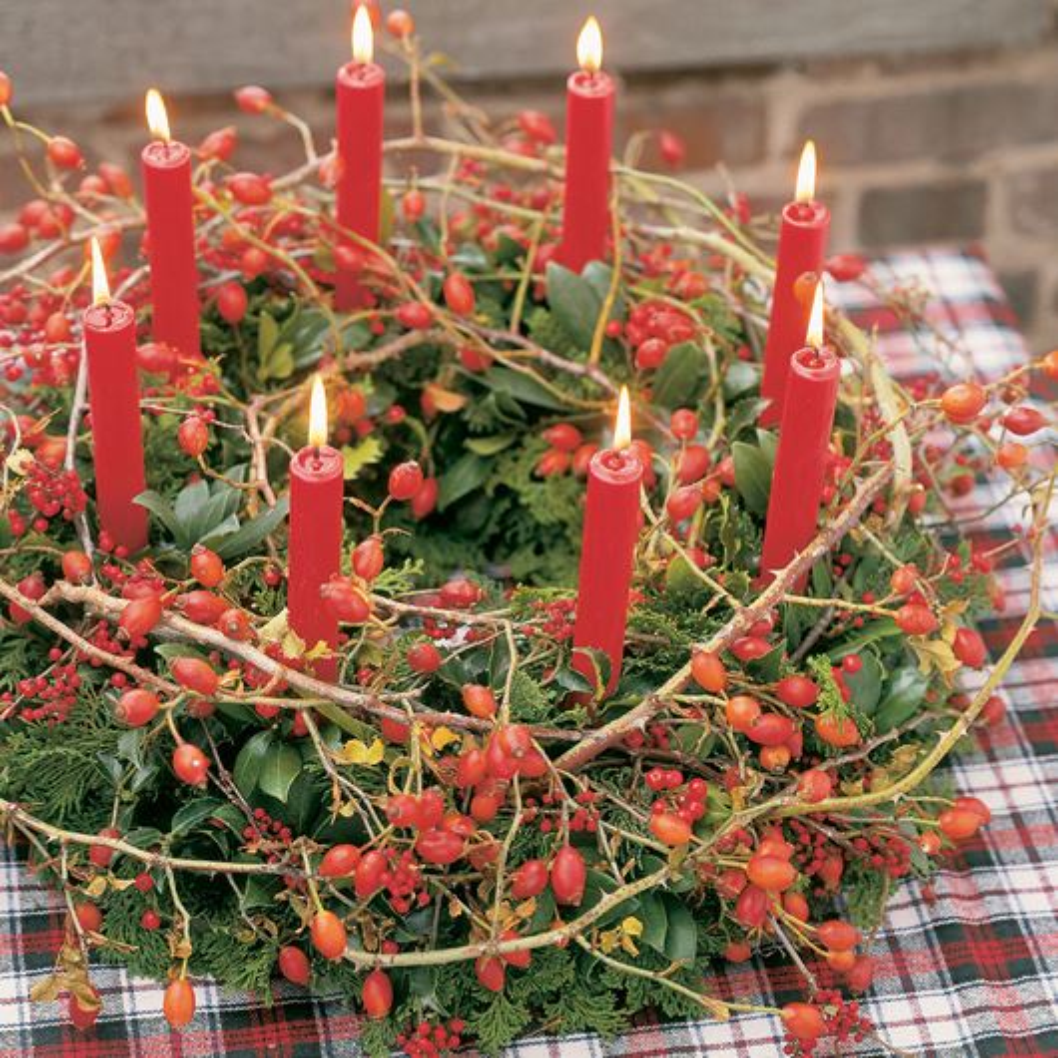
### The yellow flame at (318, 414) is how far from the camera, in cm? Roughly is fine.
121 centimetres

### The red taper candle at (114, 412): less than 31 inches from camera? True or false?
false

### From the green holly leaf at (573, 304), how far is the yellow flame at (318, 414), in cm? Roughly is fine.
27 centimetres

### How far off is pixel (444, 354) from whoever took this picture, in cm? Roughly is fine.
148 centimetres

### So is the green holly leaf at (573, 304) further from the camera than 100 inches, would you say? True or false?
false

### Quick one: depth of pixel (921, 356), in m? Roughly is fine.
1.66 metres

